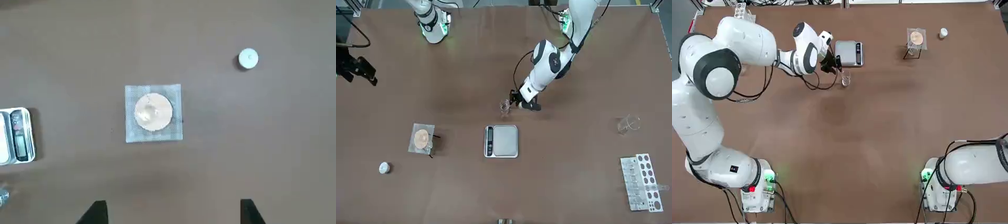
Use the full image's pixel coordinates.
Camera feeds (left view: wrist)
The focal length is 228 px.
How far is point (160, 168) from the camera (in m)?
0.637
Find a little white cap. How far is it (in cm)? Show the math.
Position in the image: (247, 58)
Opposite edges: (237, 58), (258, 58)
Size in pixels = 258 - 237 = 21 px
Actual size ≈ 5.4 cm
Depth = focal length · actual size / size in pixels = 228 · 5.4 / 21 = 58.6 cm
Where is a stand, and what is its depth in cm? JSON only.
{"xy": [153, 112], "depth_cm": 49.9}
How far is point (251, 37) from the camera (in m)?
0.631
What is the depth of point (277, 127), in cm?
64.0
